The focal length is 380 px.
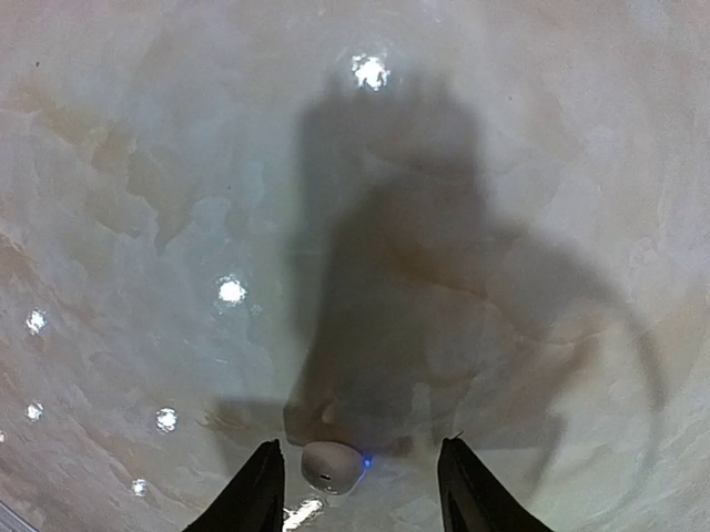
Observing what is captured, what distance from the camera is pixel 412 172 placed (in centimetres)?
7.4

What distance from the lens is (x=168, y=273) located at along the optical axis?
8.5 centimetres

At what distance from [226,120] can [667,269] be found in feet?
0.373

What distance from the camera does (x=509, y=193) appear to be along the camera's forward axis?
7.4 cm

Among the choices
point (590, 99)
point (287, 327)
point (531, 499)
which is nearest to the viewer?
point (590, 99)

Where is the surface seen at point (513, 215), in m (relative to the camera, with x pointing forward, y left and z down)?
(0.075, -0.033, -0.010)

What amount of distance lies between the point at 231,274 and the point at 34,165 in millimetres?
68

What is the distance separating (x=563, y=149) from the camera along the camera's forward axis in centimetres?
7.0

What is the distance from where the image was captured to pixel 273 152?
0.242ft

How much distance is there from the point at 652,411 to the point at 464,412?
7.1 centimetres

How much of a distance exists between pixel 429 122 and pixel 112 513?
217mm

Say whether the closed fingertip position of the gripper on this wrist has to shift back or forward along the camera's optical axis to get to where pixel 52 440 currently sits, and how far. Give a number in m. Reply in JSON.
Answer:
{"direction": "forward", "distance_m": 0.025}

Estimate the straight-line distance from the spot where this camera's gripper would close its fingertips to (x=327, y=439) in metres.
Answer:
0.012

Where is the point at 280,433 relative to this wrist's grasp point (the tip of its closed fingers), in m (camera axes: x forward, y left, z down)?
(0.007, 0.023, -0.004)

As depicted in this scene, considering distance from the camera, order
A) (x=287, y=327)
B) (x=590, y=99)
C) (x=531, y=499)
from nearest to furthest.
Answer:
1. (x=590, y=99)
2. (x=287, y=327)
3. (x=531, y=499)

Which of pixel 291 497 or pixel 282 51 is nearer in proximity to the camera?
pixel 282 51

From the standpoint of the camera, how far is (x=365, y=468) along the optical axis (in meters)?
0.104

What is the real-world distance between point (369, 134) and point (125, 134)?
0.057 meters

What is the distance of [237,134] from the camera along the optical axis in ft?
0.239

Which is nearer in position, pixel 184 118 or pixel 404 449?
pixel 184 118

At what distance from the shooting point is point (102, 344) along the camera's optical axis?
0.095m

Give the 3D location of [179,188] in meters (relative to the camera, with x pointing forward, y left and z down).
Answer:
(0.077, 0.040, -0.017)

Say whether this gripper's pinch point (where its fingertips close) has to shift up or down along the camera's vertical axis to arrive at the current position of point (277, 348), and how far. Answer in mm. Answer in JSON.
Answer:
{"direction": "up", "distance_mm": 32}

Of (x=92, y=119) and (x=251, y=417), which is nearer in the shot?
(x=92, y=119)

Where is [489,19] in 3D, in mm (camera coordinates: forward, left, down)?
(62, -27, -49)

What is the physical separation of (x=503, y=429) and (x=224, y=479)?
0.093m

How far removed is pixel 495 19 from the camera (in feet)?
0.202
